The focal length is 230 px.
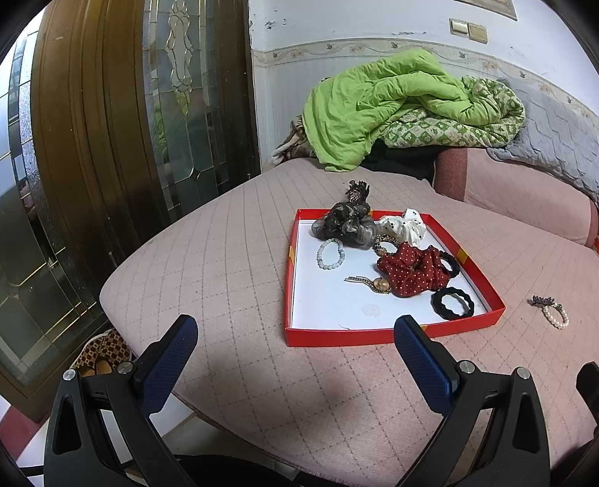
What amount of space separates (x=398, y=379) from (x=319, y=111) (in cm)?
79.9

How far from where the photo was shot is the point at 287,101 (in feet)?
3.349

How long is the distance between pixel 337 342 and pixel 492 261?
35.1 centimetres

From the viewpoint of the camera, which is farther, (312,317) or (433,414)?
(312,317)

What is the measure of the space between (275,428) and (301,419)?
0.075 ft

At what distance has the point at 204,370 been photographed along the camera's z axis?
197 millimetres

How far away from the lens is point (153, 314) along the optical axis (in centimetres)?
25.6

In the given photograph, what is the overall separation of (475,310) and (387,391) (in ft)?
0.549

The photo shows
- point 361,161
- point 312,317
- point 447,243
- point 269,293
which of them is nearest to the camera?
point 312,317

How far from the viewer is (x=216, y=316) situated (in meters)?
0.254

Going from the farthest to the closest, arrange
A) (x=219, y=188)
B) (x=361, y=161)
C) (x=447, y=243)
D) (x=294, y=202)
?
1. (x=219, y=188)
2. (x=361, y=161)
3. (x=294, y=202)
4. (x=447, y=243)

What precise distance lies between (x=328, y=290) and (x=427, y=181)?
63.2cm

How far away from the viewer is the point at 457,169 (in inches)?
22.93

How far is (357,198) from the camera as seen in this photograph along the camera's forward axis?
50.1cm

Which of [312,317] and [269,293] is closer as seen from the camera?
[312,317]

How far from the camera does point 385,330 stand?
193 mm

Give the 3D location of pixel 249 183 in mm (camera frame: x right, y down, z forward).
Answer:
(-147, -177, 665)

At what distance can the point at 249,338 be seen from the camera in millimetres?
228

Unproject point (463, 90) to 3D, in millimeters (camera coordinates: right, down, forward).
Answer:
(595, -559, 550)

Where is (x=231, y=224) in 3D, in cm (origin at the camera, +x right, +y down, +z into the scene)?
(-13.4, -3.8, 44.5)

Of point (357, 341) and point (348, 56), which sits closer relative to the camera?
point (357, 341)

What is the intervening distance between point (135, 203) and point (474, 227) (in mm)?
993

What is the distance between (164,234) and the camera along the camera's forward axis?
444mm
